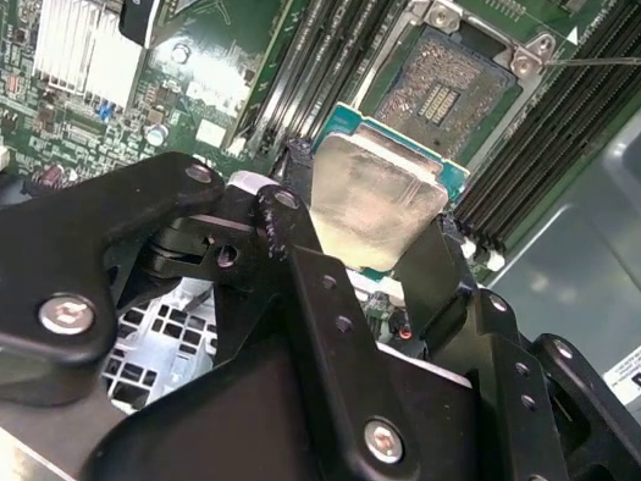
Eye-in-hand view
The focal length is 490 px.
Does the camera see the point at (100, 376) at a greater distance than the point at (281, 239)? Return JSON. Answer: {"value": false}
Would you say the point at (633, 386) lies more than 10 inches from where the camera is? Return JSON. Answer: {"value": false}
Checking: how far is the point at (515, 303) from my camera right now (inches)? Roughly is fine. Return JSON. Answer: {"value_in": 11}
